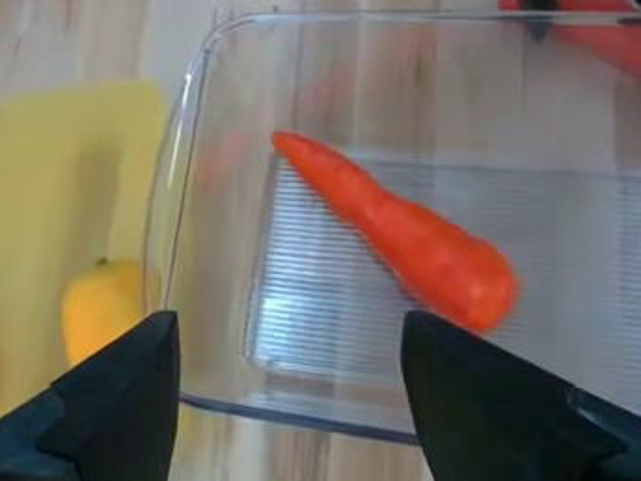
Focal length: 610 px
**Question:** How far from the camera would you say the spot at pixel column 54, row 32 is (centimeters)?
**Answer:** 36.5

**Question:** The spot at pixel column 265, row 6 is how far from the camera (centimeters)?
**Answer:** 35.9

**Question:** Estimate the true distance between the spot at pixel column 235, row 330 and the spot at pixel column 77, row 409. In centimeters, please.
**Answer:** 25.2

**Question:** I'd like to know the distance between the spot at pixel column 265, row 6 and the spot at pixel column 235, row 401. In centimeters, please.
**Answer:** 22.9

**Question:** What depth does the camera see the spot at pixel column 77, row 409 at (centimeters)?
**Answer:** 6.6

